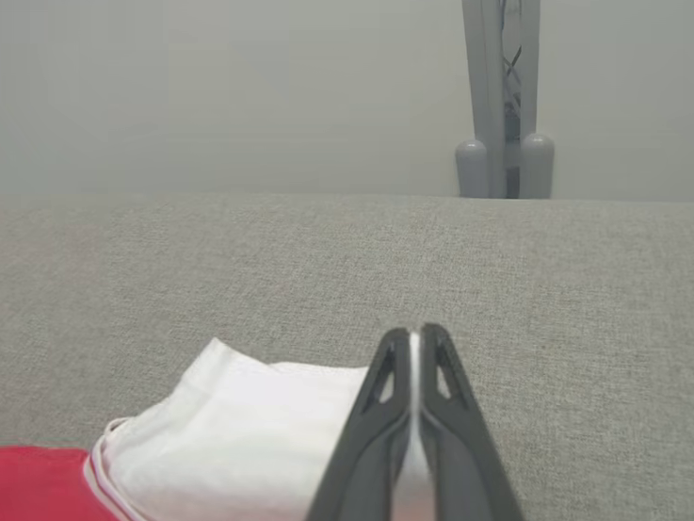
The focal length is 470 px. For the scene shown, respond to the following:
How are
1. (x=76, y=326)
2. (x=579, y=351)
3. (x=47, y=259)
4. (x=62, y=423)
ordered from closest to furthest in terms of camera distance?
(x=579, y=351) < (x=62, y=423) < (x=76, y=326) < (x=47, y=259)

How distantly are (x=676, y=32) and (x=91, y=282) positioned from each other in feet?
1.71

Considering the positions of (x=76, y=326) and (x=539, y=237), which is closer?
(x=539, y=237)

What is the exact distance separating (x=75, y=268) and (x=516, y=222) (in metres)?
0.31

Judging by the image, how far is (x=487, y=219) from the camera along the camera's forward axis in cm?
28.5

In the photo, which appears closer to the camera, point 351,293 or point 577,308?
point 577,308

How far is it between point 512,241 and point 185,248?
224 mm

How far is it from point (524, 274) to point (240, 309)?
0.529 ft

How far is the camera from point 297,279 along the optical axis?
0.28 metres

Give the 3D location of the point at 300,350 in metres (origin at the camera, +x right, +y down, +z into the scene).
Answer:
(-0.023, 0.045, 0.237)

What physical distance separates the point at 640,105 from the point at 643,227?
0.28 m

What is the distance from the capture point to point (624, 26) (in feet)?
1.32

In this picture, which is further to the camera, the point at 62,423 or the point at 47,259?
the point at 47,259

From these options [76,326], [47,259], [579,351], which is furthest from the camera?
[47,259]

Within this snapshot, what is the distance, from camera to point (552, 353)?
7.65 inches

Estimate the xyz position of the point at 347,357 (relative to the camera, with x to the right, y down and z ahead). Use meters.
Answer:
(0.000, 0.047, 0.224)

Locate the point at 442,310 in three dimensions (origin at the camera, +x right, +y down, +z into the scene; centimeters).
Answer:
(4.8, 2.5, 23.2)

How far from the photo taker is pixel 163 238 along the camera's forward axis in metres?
0.36

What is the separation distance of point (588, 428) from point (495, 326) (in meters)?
0.06

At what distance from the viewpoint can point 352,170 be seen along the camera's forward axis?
607 millimetres

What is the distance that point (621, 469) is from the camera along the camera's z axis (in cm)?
14.9

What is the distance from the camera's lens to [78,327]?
30.4 centimetres

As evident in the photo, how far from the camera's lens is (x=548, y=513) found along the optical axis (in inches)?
5.76
